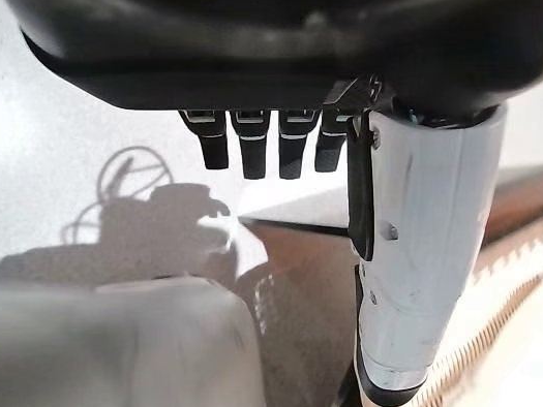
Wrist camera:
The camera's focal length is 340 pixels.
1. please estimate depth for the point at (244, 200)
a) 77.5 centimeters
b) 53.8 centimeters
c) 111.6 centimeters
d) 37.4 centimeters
b
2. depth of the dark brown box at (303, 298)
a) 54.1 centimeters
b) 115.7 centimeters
a
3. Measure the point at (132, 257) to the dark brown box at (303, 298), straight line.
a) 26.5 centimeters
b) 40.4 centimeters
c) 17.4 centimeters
a
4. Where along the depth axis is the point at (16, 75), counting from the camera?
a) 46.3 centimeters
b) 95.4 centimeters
a
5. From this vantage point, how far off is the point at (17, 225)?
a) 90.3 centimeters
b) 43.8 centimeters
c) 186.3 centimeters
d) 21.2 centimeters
b
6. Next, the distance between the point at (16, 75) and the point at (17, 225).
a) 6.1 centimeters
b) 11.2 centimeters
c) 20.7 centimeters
c
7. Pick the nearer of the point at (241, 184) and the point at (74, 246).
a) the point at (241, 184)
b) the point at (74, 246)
b
